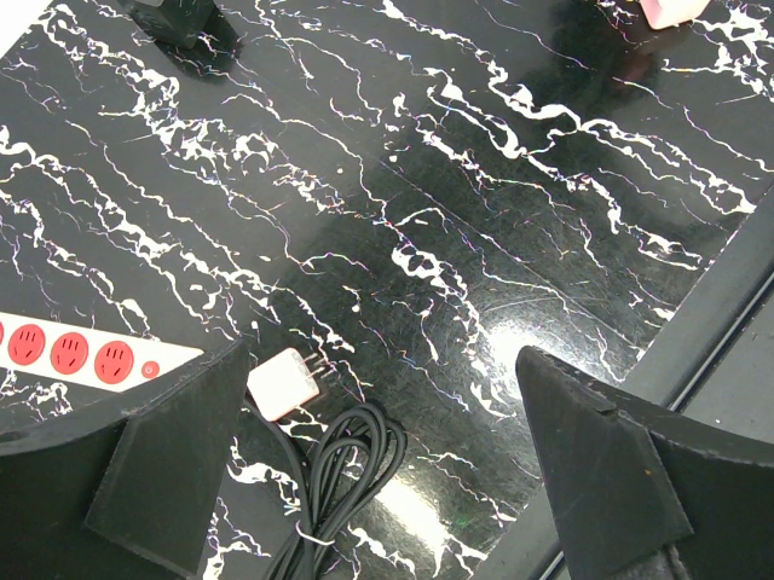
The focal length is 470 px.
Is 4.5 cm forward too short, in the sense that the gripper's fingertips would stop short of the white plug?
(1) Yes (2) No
1
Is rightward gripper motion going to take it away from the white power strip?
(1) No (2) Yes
2
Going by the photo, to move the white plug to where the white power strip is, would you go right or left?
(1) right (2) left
2
